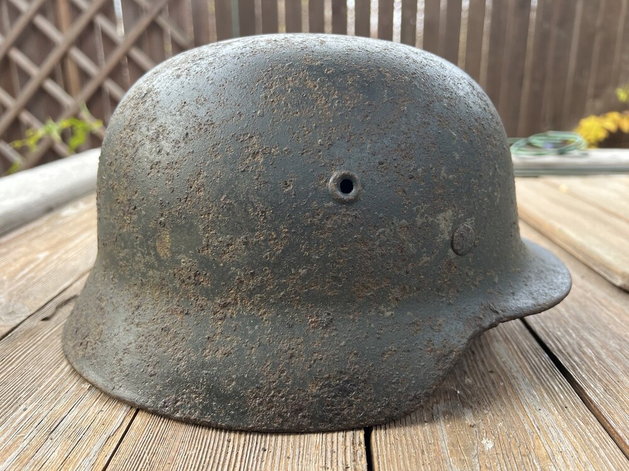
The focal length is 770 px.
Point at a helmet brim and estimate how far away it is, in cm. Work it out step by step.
Pixel: (290, 350)
Edge pixels: (75, 365), (565, 294)
Apparent span = √((565 − 75)² + (365 − 294)²) = 495 px
True span ≈ 27.7 cm
Depth = focal length × true span / apparent span = 770 × 27.7 / 495 = 43.1 cm
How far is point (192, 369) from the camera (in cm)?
43.0
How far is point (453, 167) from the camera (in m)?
0.437
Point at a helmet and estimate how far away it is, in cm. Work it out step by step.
Pixel: (301, 234)
Edge pixels: (75, 306), (512, 174)
Apparent span = √((512 − 75)² + (306 − 174)²) = 457 px
True span ≈ 25.6 cm
Depth = focal length × true span / apparent span = 770 × 25.6 / 457 = 43.1 cm
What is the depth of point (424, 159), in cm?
43.1
